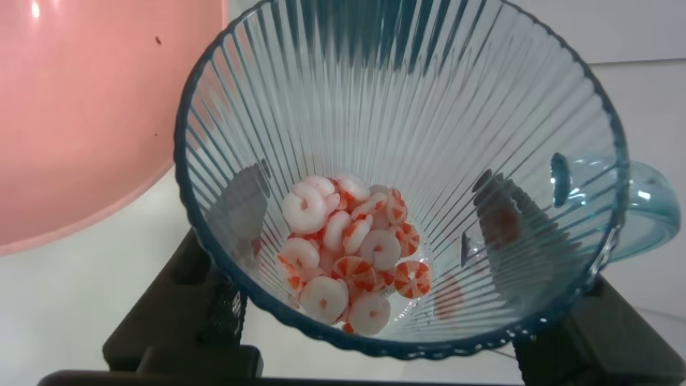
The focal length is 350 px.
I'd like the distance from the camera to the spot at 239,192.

4.1 in

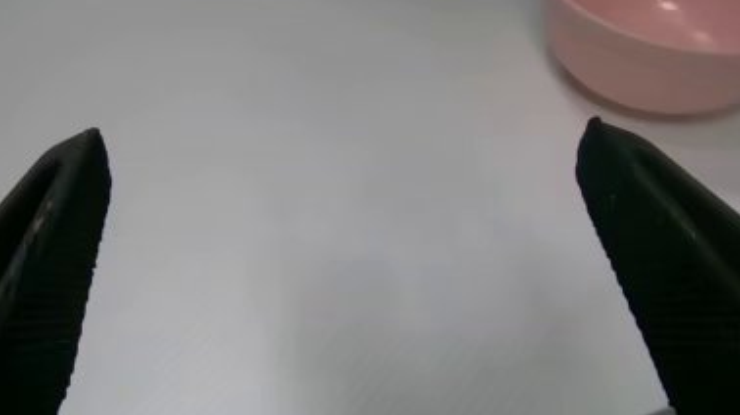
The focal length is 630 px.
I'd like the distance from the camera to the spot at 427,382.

11.1 in

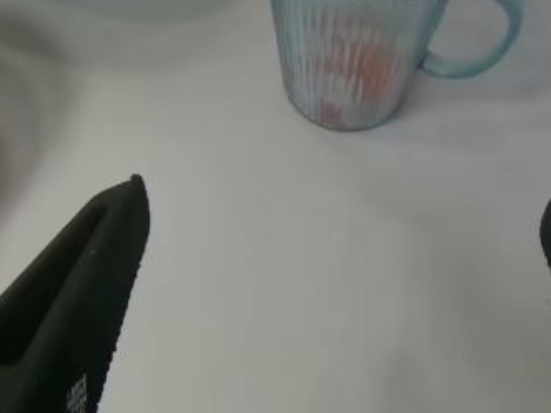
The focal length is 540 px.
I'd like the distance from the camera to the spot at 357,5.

8.2 in

